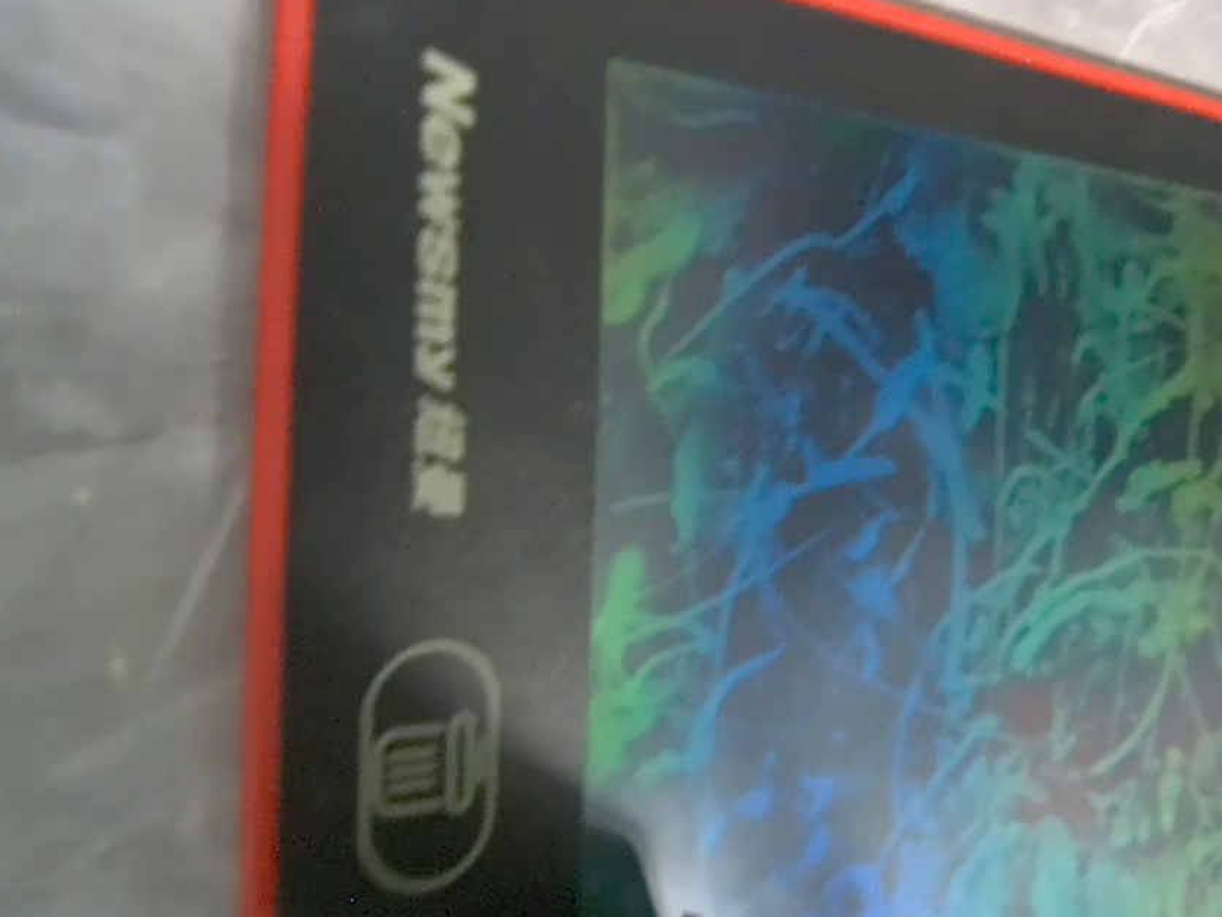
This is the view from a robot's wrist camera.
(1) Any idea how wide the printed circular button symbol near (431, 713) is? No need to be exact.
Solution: I'd put it at 0.01 m.
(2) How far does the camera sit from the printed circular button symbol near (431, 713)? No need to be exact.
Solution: I'd estimate 0.08 m.
